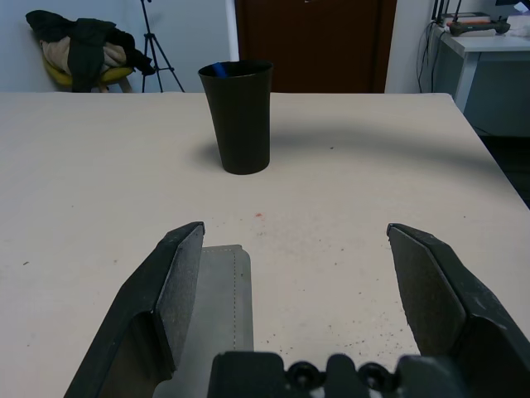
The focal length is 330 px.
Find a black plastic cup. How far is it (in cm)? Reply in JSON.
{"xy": [238, 97], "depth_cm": 32.7}
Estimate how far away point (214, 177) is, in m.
0.388
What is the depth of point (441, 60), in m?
1.755
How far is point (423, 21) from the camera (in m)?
1.773
